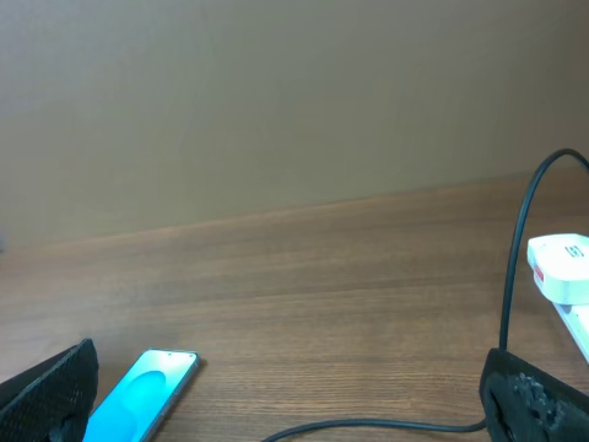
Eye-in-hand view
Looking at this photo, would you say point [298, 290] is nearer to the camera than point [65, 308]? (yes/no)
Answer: Yes.
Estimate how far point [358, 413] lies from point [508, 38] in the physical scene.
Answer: Straight line: 0.487 metres.
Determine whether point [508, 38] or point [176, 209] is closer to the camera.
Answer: That's point [508, 38].
